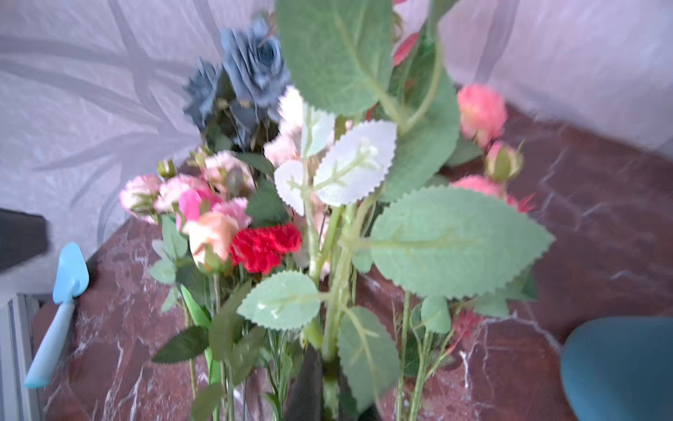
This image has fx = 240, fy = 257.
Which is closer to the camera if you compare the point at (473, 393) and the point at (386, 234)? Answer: the point at (386, 234)
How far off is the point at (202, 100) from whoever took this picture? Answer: 0.336 m
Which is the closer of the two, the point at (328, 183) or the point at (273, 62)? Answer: the point at (328, 183)
